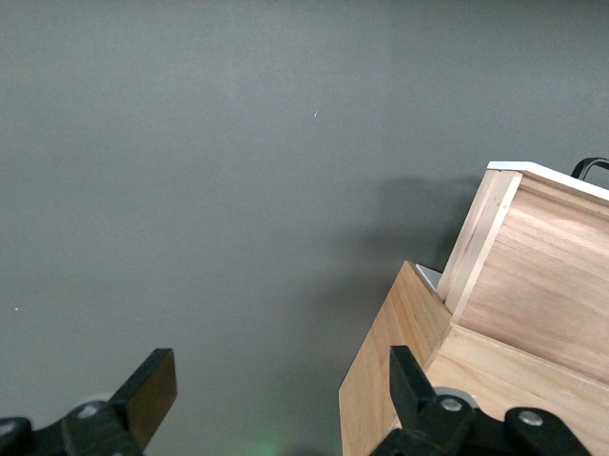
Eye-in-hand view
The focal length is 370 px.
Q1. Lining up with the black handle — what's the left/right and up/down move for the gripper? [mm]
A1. Move 294 mm to the right and 106 mm up.

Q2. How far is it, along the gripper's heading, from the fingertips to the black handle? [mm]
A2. 226 mm forward.

